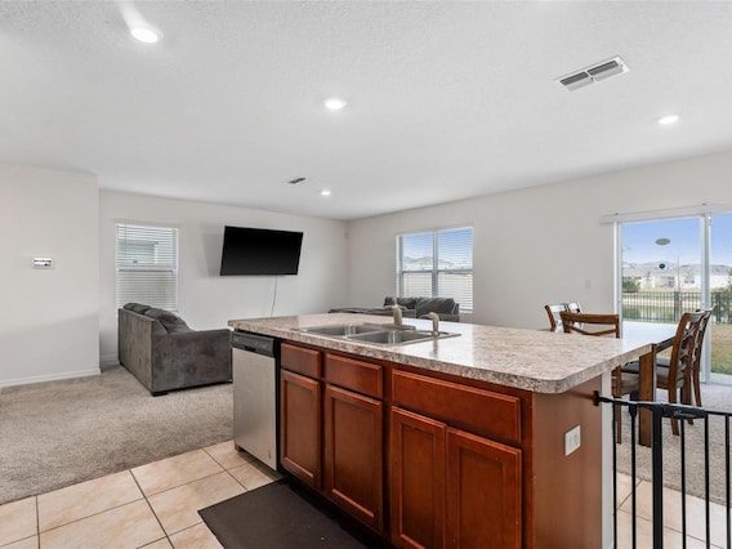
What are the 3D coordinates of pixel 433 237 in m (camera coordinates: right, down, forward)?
(1.23, -0.66, 7.36)

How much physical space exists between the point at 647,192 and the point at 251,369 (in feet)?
15.7

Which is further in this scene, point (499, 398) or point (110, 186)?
point (110, 186)

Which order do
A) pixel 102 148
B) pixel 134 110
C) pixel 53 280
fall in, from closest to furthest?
pixel 134 110 < pixel 102 148 < pixel 53 280

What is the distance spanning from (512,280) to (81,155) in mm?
5617

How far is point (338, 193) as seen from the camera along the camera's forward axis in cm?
621

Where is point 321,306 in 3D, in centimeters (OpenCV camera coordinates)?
(-93, 67, 866)

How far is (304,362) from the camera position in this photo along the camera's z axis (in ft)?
7.36

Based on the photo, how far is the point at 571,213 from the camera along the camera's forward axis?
212 inches

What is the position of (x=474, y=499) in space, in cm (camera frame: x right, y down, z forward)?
(38, 79, 142)

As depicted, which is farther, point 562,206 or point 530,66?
point 562,206

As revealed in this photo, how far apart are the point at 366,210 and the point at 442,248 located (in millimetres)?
1594

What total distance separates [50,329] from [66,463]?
284 centimetres

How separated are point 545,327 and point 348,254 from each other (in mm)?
4701

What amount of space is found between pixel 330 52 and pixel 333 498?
244 centimetres

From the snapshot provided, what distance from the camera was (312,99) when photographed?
300 centimetres

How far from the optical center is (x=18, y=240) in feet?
15.4

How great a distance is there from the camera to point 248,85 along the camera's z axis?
9.15 ft

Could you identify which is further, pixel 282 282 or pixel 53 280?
pixel 282 282

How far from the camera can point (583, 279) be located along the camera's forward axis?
5.26 meters

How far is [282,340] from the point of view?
2.45 m

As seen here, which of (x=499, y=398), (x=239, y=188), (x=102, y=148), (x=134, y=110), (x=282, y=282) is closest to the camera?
(x=499, y=398)

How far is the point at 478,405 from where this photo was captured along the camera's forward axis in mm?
1406
